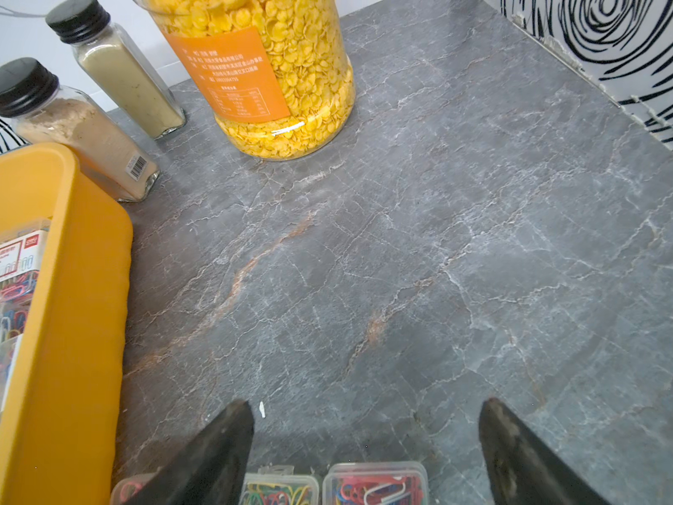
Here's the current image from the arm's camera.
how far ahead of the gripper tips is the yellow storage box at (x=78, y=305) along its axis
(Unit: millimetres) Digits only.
74
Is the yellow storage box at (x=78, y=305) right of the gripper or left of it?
left
